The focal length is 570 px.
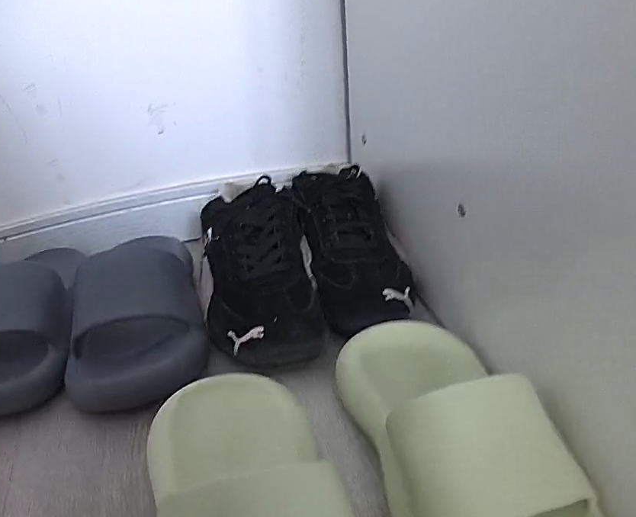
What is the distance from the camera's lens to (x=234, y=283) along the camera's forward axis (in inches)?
18.43

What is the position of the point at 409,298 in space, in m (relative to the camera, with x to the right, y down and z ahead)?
(0.079, 0.034, 0.494)

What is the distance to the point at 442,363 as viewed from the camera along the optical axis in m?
0.400

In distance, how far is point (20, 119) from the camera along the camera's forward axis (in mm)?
549

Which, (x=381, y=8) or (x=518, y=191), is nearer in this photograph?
(x=518, y=191)

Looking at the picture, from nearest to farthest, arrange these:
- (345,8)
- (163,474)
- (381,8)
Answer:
(163,474) → (381,8) → (345,8)

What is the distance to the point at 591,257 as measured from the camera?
10.83 inches

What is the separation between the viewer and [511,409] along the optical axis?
0.279 metres

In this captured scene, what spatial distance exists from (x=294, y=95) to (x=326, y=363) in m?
0.328

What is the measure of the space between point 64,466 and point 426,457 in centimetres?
25.3

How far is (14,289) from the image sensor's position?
17.64 inches

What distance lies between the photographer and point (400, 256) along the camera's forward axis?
0.567m

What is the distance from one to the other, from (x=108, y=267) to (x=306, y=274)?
170 mm

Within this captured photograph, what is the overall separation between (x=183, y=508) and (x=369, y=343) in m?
0.218

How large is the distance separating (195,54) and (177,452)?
42.7 cm

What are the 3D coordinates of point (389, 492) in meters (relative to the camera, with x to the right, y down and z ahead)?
(0.041, 0.129, 0.297)

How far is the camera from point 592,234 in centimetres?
27.3

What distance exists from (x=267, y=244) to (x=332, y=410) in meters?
0.163

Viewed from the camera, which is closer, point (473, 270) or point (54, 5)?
point (473, 270)

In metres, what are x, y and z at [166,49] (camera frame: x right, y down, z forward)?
(-0.156, -0.229, 0.568)

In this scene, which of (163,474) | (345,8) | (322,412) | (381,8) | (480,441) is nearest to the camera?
(480,441)

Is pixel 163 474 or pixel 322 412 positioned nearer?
pixel 163 474

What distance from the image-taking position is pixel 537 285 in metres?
0.335
